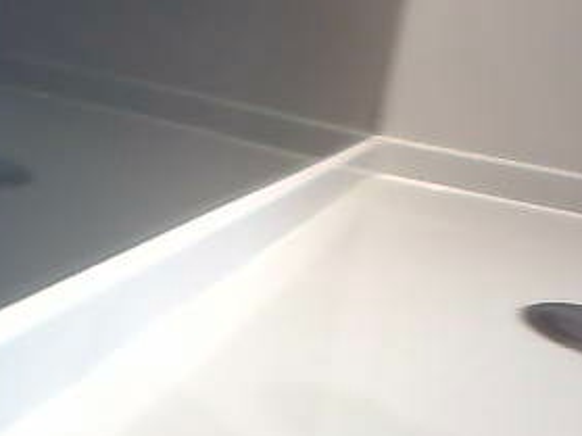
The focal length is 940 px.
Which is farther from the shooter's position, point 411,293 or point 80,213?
point 411,293

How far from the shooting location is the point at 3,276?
1.382 feet

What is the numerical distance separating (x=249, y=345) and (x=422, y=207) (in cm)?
63.3

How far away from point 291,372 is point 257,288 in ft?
0.53

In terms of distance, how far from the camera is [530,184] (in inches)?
50.28

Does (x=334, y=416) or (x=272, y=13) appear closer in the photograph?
(x=334, y=416)

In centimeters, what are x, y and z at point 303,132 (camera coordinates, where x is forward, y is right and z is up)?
(91.7, 1.1, 8.1)

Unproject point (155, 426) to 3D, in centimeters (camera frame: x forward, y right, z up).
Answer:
(44.2, -6.4, -10.0)

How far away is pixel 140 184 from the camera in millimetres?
561

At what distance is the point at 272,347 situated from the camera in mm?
584

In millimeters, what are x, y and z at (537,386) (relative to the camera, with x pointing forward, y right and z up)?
(607, 151, -106)

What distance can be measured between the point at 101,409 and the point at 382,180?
90.4cm

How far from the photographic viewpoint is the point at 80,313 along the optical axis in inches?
18.04

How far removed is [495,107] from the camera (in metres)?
1.28

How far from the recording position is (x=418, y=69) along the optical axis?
129.5 centimetres

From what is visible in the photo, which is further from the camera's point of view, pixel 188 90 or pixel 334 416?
pixel 188 90

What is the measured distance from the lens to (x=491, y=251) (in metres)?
1.00

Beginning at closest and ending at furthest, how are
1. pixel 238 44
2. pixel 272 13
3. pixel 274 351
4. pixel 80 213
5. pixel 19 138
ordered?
pixel 19 138, pixel 80 213, pixel 274 351, pixel 238 44, pixel 272 13

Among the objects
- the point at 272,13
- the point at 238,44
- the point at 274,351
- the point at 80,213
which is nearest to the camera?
the point at 80,213

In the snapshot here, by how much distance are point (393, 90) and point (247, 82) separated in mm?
613

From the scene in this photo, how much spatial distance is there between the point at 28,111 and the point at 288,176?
1.629 ft

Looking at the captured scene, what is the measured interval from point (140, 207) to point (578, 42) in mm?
832

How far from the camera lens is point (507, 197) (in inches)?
51.06
